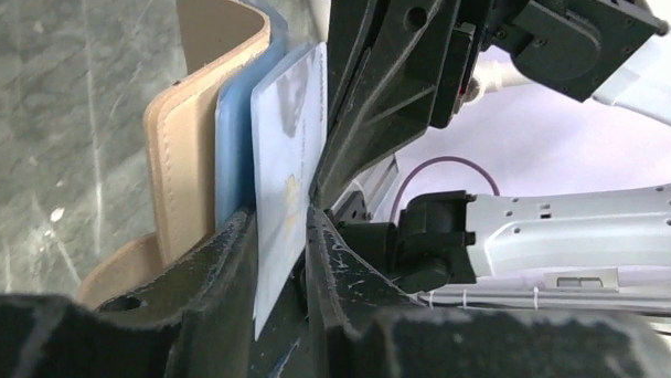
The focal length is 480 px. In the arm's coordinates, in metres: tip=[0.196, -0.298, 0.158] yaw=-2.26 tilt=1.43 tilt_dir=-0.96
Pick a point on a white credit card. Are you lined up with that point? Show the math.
White credit card: pixel (288, 95)
Where the gripper would land, going straight down: (0, 250)
Gap right in the picture ~ -0.021 m (as if seen from straight overhead; perspective puts the point's pixel right of the landing spot)
Gap up in the picture ~ 0.028 m
Picture right, in the arm's axes = (cos(yaw), sin(yaw)) = (cos(-2.26), sin(-2.26)) = (-0.636, -0.772)
Picture up, in the arm's axes = (-sin(yaw), cos(yaw)) = (0.772, -0.636)
Move = gap right * picture right + gap up * picture up = -0.021 * (-0.636, -0.772) + 0.028 * (0.772, -0.636) = (0.035, -0.002) m
Target = tip + move = (0.196, -0.298) + (0.035, -0.002) = (0.231, -0.300) m
Length of the move = sqrt(0.035**2 + (-0.002)**2) = 0.035 m
Lined up (within 0.02 m)? 0.035 >= 0.02, so no
